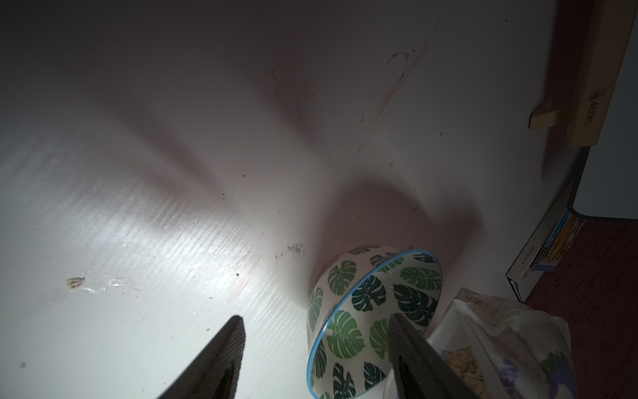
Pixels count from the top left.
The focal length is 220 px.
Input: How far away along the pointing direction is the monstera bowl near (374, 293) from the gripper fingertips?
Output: around 8.8 centimeters
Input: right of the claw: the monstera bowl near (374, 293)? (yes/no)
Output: yes
